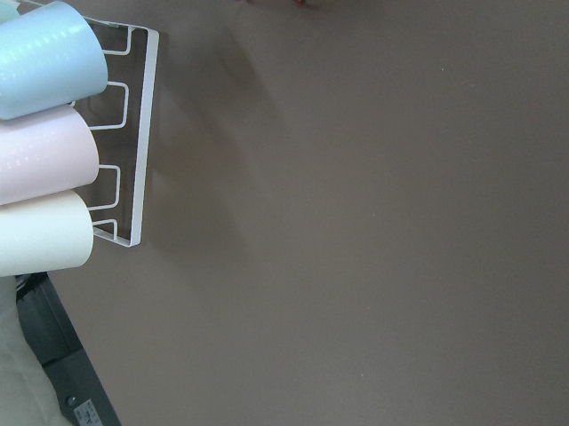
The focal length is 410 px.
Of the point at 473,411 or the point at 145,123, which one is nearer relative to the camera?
the point at 473,411

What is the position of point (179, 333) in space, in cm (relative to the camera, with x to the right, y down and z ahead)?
(-13.5, 15.1, 52.8)

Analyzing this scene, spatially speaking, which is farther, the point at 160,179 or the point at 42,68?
the point at 160,179

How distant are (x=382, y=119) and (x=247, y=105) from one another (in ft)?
0.461

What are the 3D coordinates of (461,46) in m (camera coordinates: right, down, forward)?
(0.137, -0.131, 0.320)

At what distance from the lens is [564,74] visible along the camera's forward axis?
29.2 centimetres

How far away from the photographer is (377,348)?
1.313ft

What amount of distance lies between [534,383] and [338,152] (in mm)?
255

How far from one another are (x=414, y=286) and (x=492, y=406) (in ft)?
0.396

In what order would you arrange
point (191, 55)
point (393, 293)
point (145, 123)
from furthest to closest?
point (145, 123) > point (191, 55) > point (393, 293)

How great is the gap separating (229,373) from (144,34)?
0.401m

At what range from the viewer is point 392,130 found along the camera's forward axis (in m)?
0.357

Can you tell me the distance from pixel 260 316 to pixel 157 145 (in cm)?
23.2

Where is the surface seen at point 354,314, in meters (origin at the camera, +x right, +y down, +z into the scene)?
(0.068, 0.098, 0.406)

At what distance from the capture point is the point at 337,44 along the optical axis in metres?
0.367

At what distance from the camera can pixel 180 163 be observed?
476 mm

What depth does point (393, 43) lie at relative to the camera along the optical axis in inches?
13.54

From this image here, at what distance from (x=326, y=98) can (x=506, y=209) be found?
179mm

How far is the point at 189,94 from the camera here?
45.3cm

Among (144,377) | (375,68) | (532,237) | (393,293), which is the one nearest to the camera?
(532,237)

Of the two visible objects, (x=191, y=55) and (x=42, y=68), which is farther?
(x=191, y=55)

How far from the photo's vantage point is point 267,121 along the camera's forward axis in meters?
0.414

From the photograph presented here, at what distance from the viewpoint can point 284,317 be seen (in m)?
0.446
